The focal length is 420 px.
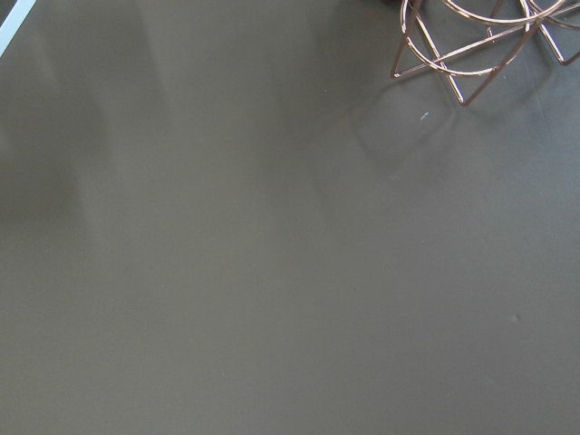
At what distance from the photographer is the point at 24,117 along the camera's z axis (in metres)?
0.363

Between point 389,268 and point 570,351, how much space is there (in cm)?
14.5

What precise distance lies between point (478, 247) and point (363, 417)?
0.509 feet

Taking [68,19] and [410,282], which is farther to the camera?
[68,19]

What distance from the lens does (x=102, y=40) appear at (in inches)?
14.57

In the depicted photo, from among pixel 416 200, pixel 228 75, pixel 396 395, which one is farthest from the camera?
pixel 228 75

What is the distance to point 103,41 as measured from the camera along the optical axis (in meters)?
0.370

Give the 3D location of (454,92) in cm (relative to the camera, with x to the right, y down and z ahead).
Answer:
(13.5, -10.4, 34.6)

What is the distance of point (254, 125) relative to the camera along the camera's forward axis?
0.350 metres

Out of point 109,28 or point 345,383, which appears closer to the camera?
point 345,383

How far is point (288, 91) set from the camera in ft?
1.160

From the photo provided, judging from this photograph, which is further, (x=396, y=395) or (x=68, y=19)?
(x=68, y=19)

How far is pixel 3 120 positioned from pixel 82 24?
0.108 m

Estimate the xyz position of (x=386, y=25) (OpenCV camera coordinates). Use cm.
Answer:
(8.2, -16.5, 35.8)

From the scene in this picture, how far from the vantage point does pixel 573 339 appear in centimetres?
31.2

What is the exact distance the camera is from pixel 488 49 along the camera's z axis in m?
0.350

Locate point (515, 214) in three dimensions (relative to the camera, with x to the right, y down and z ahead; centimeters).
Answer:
(17.5, -0.4, 32.8)

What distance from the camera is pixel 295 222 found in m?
0.336

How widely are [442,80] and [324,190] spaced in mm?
135

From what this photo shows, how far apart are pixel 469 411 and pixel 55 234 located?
35.1 cm

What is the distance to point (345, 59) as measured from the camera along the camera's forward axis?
0.355 metres

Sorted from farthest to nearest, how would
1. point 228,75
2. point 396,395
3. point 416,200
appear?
point 228,75 > point 416,200 > point 396,395

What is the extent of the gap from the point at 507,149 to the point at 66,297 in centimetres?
37.3
